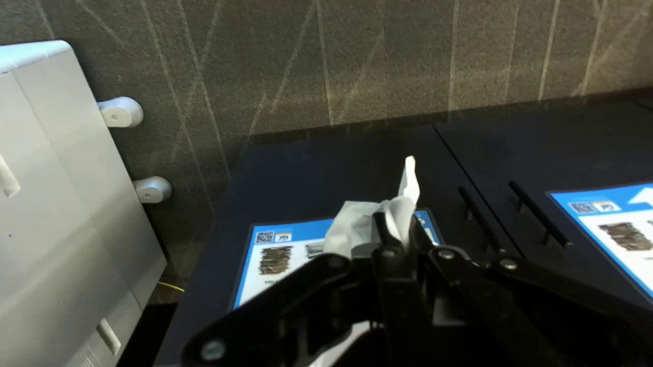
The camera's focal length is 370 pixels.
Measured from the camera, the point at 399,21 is 829 mm away.
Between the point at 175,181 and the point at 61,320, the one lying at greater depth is the point at 175,181.
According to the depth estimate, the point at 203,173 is 1055 mm from the camera.
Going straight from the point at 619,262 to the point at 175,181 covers 1008 mm.
